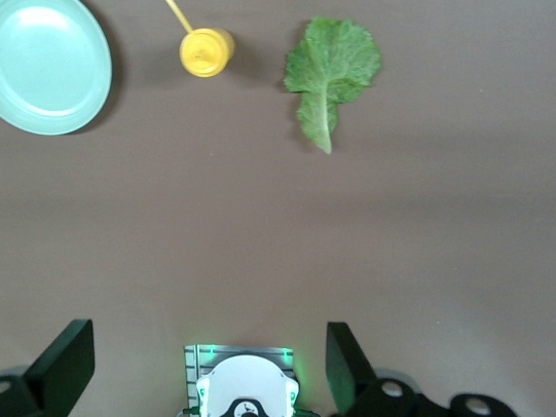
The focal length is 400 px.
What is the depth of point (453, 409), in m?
0.097
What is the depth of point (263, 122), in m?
0.566
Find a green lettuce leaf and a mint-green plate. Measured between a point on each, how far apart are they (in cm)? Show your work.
Green lettuce leaf: at (334, 62), depth ≈ 51.6 cm
Mint-green plate: at (35, 48), depth ≈ 54.2 cm
Difference across the image ≈ 40.5 cm
Depth difference = 54.2 - 51.6 = 2.6 cm
Distance = √(difference across the image² + depth difference²) = √(40.5² + 2.6²) = 40.6 cm
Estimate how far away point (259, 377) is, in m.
0.682
